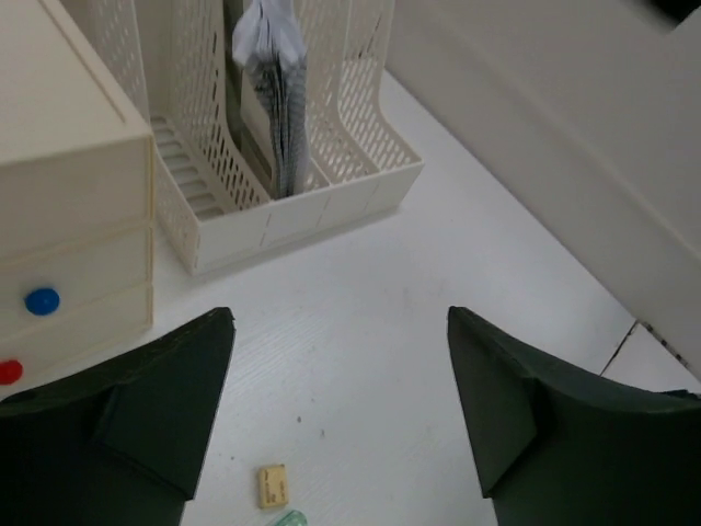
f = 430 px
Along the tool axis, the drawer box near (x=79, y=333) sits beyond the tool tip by 4 in.
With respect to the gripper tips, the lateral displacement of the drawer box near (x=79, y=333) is 9 in left.
